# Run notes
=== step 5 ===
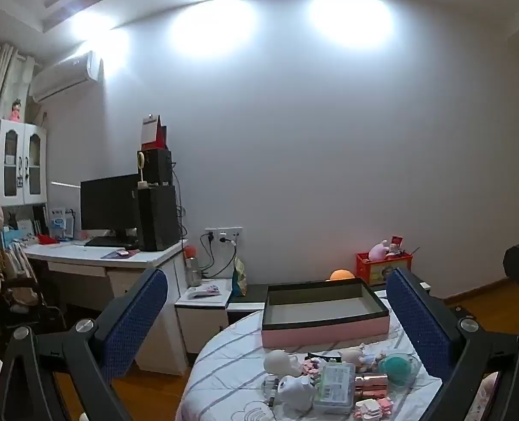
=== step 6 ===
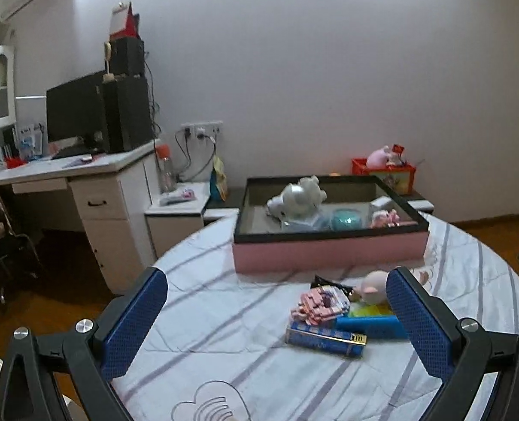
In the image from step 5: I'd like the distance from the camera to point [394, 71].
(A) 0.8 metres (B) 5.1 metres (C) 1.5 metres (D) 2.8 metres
C

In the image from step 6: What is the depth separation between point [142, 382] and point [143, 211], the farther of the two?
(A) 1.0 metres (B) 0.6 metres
A

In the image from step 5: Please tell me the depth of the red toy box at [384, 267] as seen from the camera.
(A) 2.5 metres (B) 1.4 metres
B

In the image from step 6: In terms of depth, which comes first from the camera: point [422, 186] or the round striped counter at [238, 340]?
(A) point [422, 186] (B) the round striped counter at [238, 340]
B

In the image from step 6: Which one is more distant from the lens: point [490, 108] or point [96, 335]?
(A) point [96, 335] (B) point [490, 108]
B

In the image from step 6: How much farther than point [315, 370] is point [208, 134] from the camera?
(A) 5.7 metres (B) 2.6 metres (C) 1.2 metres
C

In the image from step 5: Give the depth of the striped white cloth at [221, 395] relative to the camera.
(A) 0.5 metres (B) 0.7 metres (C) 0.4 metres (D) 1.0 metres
C

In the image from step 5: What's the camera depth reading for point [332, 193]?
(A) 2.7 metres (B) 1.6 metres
B

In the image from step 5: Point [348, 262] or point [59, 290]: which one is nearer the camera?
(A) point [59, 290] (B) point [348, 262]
B

